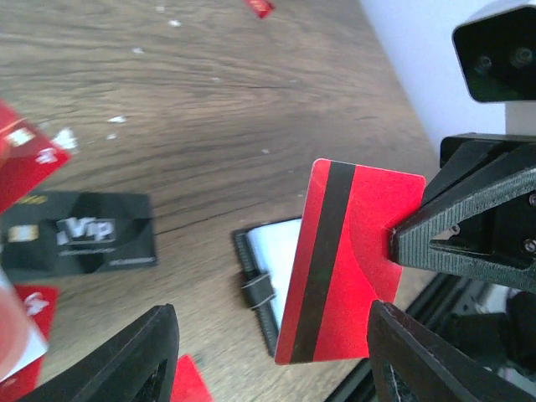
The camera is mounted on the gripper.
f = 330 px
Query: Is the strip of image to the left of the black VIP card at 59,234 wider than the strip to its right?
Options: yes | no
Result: no
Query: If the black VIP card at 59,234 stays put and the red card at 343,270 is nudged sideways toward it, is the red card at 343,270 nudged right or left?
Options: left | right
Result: left
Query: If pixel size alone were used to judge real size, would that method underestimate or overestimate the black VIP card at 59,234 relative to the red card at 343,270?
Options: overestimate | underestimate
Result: underestimate
